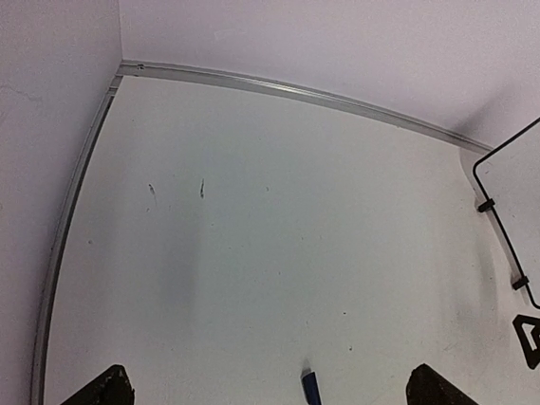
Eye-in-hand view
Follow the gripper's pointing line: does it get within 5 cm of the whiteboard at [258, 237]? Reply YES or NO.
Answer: NO.
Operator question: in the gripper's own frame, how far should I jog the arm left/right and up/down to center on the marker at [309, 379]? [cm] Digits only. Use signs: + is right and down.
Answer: (4.0, 20.8)
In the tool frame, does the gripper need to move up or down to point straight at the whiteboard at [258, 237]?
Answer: down
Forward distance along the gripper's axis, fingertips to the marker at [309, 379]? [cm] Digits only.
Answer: 15.6
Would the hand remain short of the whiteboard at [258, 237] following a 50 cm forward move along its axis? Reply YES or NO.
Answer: NO.
